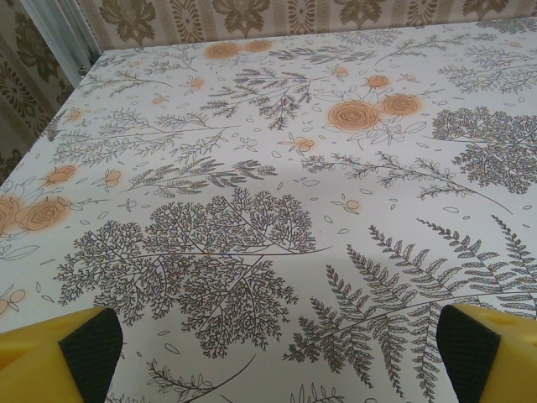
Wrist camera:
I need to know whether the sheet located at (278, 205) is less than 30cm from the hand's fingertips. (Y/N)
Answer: Y.
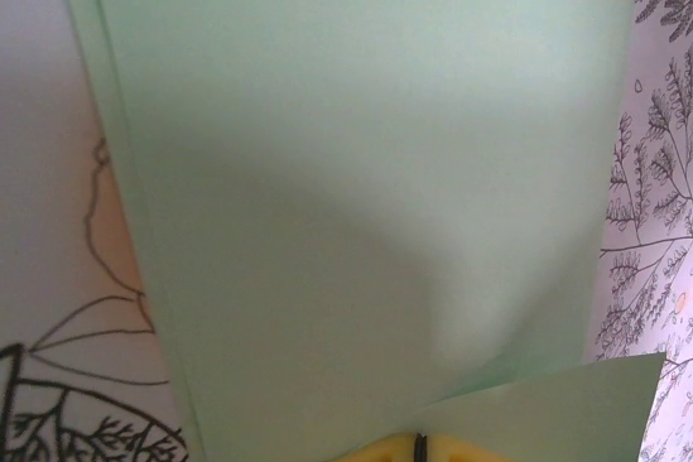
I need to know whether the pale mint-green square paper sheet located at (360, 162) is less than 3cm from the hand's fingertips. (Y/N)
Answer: N.
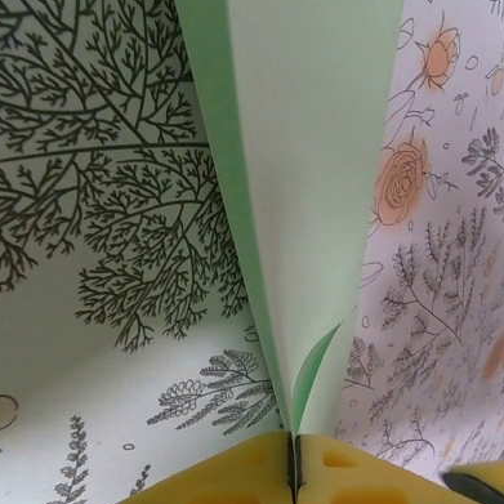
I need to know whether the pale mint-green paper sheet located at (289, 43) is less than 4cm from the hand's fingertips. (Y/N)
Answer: N.
